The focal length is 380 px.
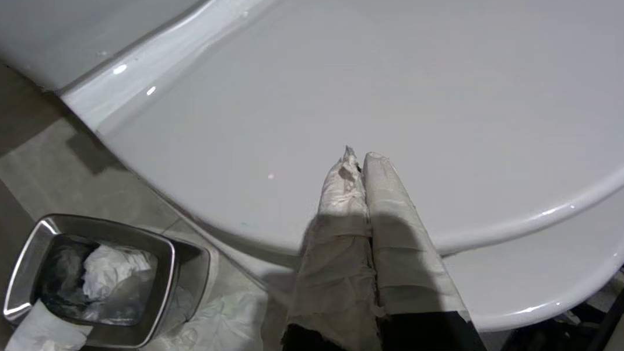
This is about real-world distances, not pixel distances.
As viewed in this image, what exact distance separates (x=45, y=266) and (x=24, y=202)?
0.414 m

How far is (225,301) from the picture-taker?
856 millimetres

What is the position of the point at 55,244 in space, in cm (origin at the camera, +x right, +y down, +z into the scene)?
(-40.7, 11.0, 60.6)

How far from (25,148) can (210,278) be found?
1.767 ft

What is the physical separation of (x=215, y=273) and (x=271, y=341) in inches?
7.89

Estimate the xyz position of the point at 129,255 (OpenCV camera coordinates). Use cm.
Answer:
(-34.9, 15.4, 72.7)

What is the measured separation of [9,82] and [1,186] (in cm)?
28.2

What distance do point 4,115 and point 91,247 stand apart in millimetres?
352

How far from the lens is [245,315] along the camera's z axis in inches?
33.56

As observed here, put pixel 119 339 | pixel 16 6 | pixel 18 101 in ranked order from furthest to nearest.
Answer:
pixel 18 101 → pixel 119 339 → pixel 16 6

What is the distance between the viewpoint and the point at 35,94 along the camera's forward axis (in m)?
0.815

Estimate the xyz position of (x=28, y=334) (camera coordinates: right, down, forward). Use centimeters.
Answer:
(-39.9, 22.5, 53.4)

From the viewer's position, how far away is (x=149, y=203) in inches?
35.75

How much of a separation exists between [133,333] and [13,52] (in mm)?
419

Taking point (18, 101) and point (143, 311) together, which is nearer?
point (143, 311)

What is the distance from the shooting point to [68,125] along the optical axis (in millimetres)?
946

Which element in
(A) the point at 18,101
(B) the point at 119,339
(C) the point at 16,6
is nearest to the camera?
(C) the point at 16,6

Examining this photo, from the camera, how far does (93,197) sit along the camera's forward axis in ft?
2.985

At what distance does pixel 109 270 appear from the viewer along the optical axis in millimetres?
716

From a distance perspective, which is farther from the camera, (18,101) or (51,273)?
(18,101)

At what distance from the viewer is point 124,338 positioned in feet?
1.852

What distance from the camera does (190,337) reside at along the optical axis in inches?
32.83
